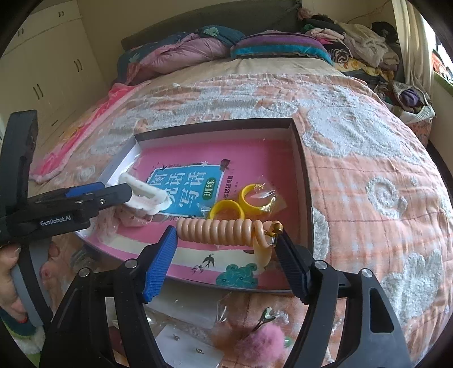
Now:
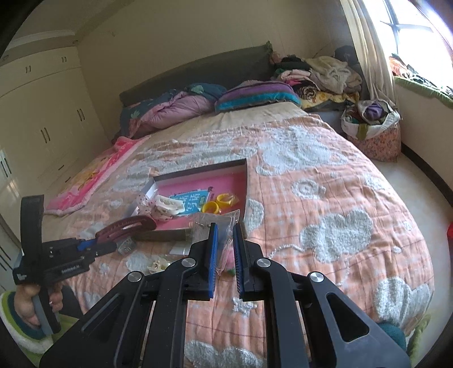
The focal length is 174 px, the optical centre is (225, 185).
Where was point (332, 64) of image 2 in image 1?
[369, 35]
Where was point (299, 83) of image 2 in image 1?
[331, 43]
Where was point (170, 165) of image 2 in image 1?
[164, 116]
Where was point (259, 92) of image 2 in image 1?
[286, 42]
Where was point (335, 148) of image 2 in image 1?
[401, 134]
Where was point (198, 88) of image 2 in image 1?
[212, 30]
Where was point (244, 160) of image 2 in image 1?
[285, 120]
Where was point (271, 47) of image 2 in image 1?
[300, 2]
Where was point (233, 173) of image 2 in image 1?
[265, 139]
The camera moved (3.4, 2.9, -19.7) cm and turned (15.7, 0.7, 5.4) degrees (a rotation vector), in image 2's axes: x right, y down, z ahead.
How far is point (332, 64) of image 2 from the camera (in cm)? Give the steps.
Same point in image 1: (369, 35)
Lens distortion: too large to triangulate
Estimated depth ≈ 114.3 cm
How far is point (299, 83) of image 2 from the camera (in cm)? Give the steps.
Same point in image 1: (331, 43)
Lens distortion: too large to triangulate
Estimated depth ≈ 128.8 cm
